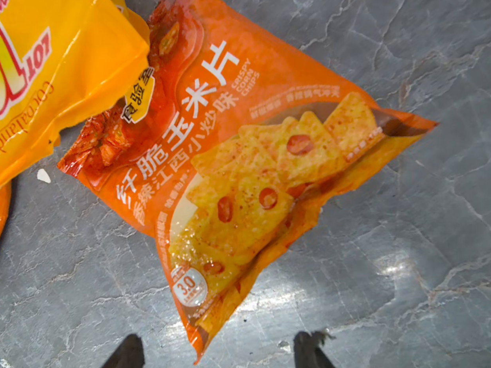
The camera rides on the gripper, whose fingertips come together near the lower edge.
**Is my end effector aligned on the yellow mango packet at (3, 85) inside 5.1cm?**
no

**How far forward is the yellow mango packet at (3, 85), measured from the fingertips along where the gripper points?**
69mm

